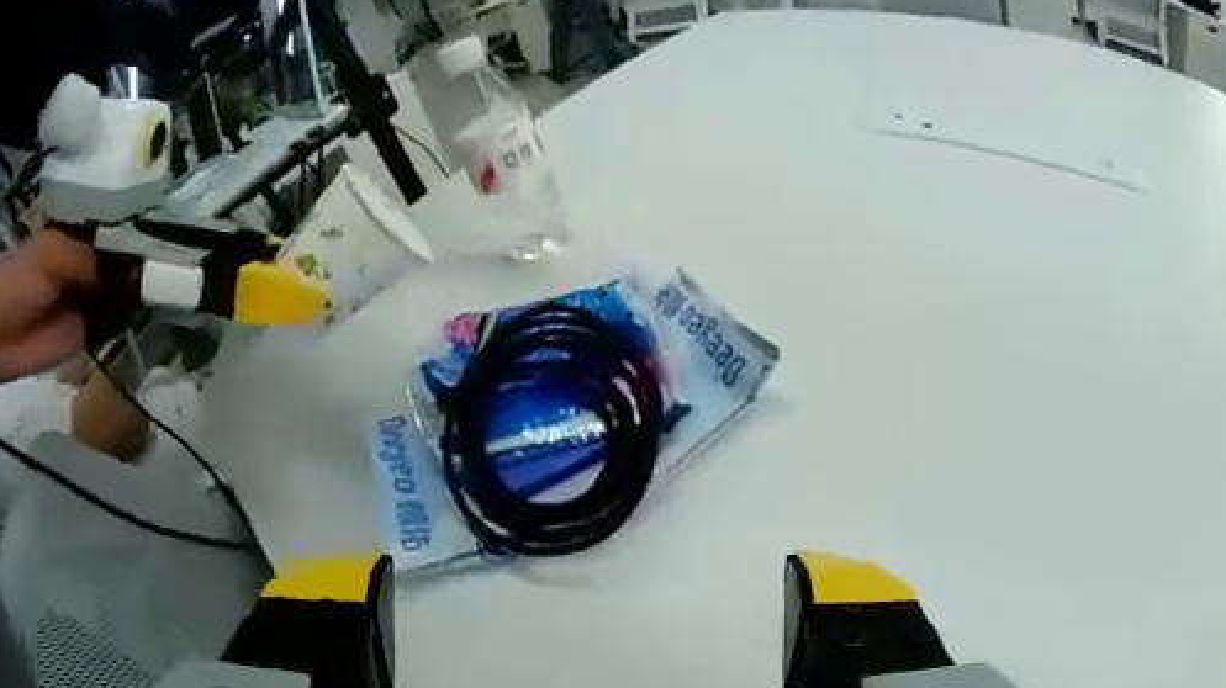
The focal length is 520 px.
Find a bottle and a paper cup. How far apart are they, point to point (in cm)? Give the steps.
Bottle: at (497, 144), depth ≈ 34.1 cm
Paper cup: at (356, 242), depth ≈ 23.8 cm
Difference in the image plane ≈ 10.0 cm
Depth difference = 34.1 − 23.8 = 10.3 cm
Straight-line distance = √(difference in the image plane² + depth difference²) = √(10.0² + 10.3²) = 14.4 cm
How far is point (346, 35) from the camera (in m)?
0.572
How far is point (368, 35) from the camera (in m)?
4.491
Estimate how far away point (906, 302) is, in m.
0.257
